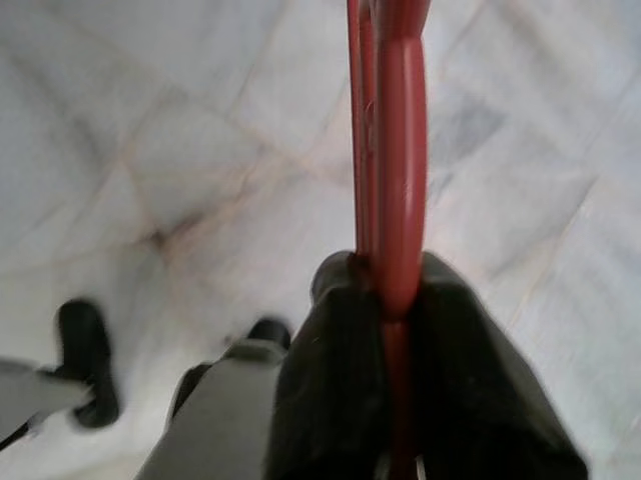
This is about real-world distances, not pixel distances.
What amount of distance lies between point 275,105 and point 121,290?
37.5 cm

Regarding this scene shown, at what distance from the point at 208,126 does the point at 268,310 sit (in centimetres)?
30.5

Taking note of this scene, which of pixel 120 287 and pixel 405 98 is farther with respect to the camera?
pixel 120 287

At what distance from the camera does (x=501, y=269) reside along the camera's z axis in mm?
653

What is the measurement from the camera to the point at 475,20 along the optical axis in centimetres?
67.1

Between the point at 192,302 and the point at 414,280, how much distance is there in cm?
60.0

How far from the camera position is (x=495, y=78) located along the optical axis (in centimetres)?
66.7

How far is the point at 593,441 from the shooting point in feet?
2.15

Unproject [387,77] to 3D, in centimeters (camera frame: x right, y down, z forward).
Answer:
(1.0, -2.5, 6.3)

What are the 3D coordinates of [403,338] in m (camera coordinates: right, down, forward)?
(0.014, 0.017, 0.066)

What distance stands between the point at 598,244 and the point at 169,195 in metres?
0.70

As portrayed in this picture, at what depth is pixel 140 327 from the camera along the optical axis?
2.016 ft

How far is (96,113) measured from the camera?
2.062 feet

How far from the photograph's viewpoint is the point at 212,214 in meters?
0.63

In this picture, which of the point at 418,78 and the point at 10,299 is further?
the point at 10,299

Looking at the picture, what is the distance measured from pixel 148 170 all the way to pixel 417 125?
25.01 inches

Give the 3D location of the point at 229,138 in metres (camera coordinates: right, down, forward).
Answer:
(-0.143, -0.155, 0.636)

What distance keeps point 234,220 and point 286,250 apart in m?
0.09

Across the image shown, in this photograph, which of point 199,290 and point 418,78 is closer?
point 418,78

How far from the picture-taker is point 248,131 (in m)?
0.64

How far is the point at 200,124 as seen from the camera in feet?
2.08
